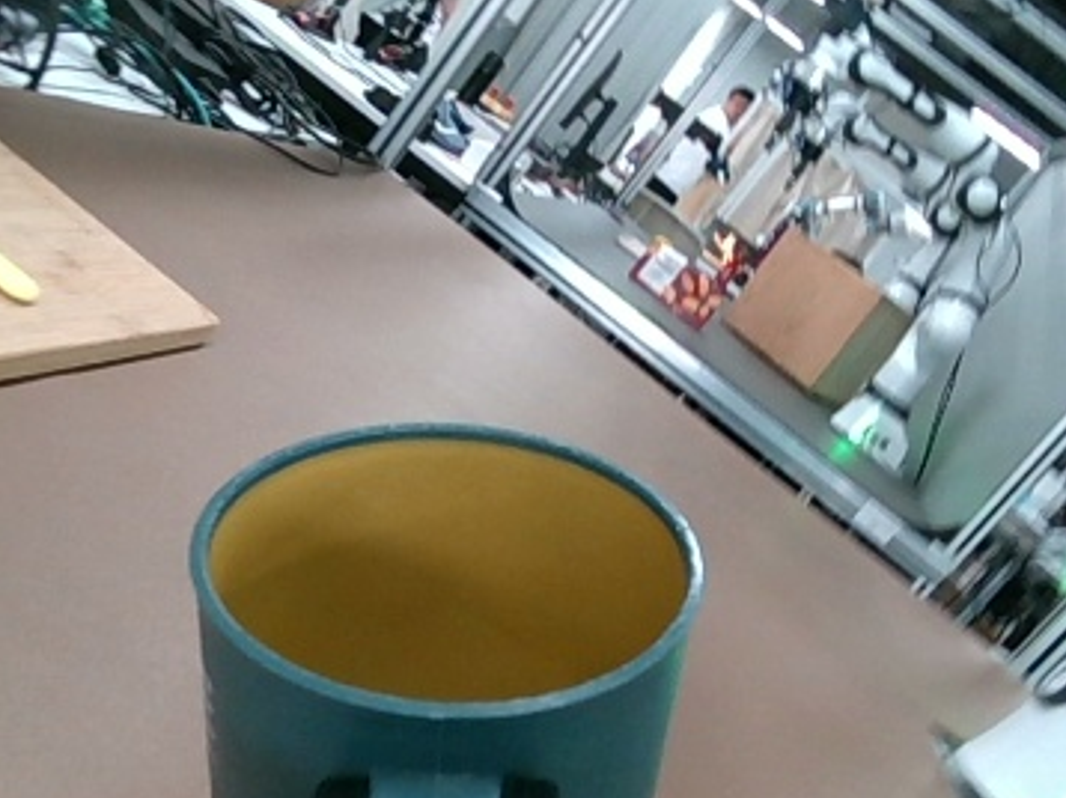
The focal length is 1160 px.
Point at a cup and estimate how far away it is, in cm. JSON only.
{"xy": [448, 608], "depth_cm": 21.0}
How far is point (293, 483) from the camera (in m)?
0.191
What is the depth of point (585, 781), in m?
0.155
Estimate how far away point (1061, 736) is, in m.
0.917
